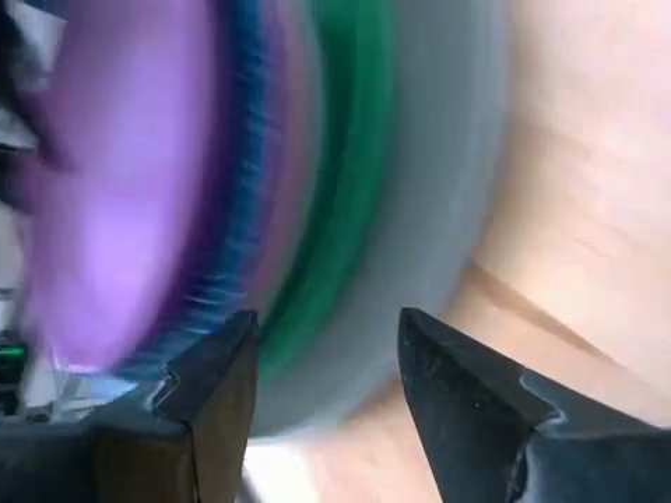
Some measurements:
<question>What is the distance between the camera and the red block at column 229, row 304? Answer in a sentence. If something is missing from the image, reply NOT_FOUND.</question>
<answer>NOT_FOUND</answer>
<question>Depth of point column 396, row 73 from the viewer? Tell me briefly.</question>
<answer>Roughly 0.154 m from the viewpoint.</answer>
<question>Point column 508, row 336 to the layered rims at column 308, row 210, how far? Tell me briefly. If something is missing from the image, reply NOT_FOUND.</question>
<answer>Looks like 0.073 m.</answer>
